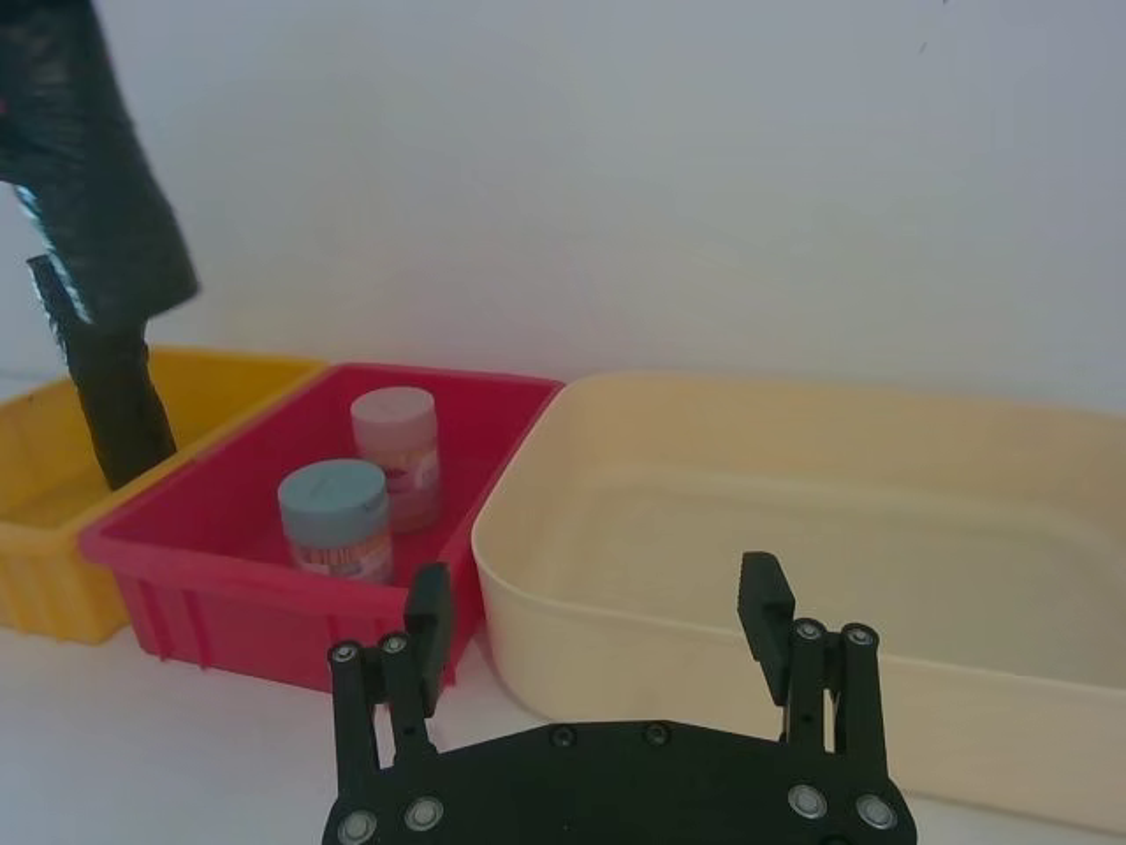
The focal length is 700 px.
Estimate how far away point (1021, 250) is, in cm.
44.2
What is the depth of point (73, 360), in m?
0.43
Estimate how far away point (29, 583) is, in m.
0.33
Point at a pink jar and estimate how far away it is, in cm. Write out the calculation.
Pixel: (393, 418)
Endpoints: (389, 387), (410, 530)
Size in the image = √((410 − 389)² + (530 − 387)²) = 145 px
Real size ≈ 8.9 cm
Distance from the camera = focal length × real size ÷ size in the image = 700 × 8.9 ÷ 145 = 43.0 cm
